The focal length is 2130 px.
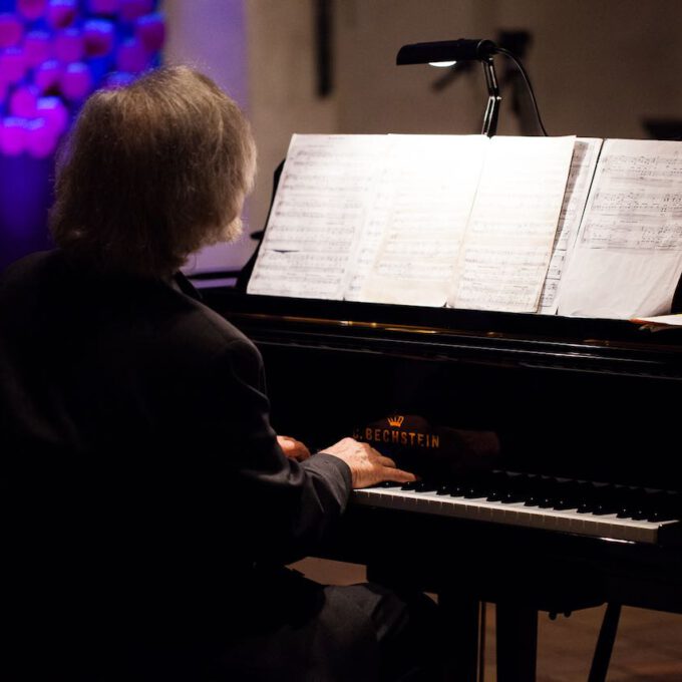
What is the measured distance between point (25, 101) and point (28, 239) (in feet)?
1.80

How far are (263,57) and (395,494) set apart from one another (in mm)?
4432

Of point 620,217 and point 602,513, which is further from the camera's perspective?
point 620,217

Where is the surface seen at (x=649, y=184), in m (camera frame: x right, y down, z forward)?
(0.62, -0.31, 4.25)

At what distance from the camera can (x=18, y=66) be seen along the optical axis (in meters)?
8.48

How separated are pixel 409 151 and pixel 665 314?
0.90m

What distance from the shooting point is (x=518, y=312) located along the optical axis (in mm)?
4156

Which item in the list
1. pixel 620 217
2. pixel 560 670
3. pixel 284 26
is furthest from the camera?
pixel 284 26

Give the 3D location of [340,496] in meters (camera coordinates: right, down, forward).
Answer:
(0.00, 0.25, 3.36)

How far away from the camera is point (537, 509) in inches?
140

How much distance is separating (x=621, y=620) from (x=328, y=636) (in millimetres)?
4213

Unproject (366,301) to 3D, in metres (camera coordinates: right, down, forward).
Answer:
(0.05, -0.08, 4.47)

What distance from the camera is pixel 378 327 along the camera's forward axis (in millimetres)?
4238

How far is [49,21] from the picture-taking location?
27.9 feet

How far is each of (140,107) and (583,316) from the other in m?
1.49

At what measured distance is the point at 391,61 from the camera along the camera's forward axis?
7148mm

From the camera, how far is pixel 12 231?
8.48 metres

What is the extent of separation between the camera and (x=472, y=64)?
687cm

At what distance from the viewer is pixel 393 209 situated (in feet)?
15.3

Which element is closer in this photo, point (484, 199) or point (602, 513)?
point (602, 513)

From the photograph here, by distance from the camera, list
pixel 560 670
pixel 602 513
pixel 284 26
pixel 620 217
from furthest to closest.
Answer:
pixel 284 26, pixel 560 670, pixel 620 217, pixel 602 513

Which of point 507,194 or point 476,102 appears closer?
point 507,194

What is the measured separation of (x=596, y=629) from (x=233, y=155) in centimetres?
449
